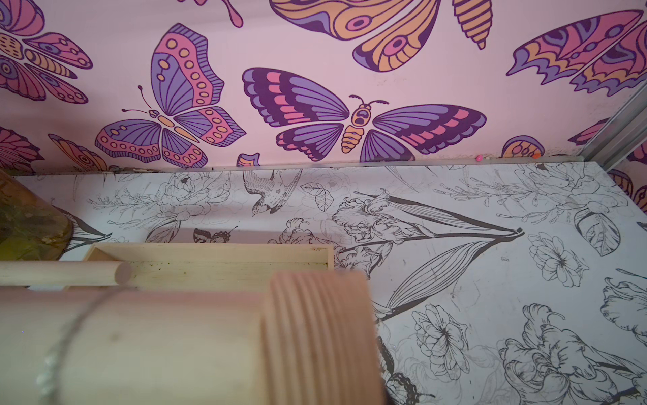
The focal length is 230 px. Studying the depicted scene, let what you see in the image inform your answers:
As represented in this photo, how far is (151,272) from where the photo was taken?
0.31m

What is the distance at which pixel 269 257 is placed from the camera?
11.85 inches

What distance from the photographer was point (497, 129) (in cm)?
37.0

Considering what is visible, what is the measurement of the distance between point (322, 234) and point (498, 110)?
322 mm

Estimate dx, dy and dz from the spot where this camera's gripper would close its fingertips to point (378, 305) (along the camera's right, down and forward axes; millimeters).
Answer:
(71, 66, 172)

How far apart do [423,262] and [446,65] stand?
0.815ft

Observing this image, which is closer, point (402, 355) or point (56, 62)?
point (402, 355)

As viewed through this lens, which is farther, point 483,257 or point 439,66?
point 439,66

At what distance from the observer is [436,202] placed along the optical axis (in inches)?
13.52

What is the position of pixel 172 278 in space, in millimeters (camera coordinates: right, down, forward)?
(-194, 100, 303)

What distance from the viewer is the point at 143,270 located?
0.31 meters

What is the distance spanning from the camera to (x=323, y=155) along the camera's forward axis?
430 millimetres

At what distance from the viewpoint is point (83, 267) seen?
150mm

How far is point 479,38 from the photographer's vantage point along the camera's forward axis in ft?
0.93

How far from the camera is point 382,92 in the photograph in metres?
0.34

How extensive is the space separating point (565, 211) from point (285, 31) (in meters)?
0.44

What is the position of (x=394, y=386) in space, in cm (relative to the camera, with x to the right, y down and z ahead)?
(7.5, 17.2, 22.2)

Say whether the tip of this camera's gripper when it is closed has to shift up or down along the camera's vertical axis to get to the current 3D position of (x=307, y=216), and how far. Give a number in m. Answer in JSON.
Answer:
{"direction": "up", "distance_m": 0.024}

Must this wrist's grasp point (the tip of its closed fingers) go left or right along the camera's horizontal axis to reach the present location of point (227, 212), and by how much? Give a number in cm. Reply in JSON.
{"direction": "left", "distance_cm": 14.6}

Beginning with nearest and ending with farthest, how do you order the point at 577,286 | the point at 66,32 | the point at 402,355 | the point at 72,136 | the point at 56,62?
1. the point at 402,355
2. the point at 577,286
3. the point at 66,32
4. the point at 56,62
5. the point at 72,136

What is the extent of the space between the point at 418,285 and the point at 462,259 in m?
0.07

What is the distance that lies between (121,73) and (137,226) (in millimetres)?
218

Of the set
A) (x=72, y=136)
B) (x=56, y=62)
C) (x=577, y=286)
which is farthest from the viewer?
(x=72, y=136)

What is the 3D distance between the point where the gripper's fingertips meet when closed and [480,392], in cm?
22.8

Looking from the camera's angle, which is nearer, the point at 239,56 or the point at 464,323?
the point at 464,323

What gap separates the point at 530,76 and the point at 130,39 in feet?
1.80

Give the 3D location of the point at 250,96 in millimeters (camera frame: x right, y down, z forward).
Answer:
(-105, -148, 355)
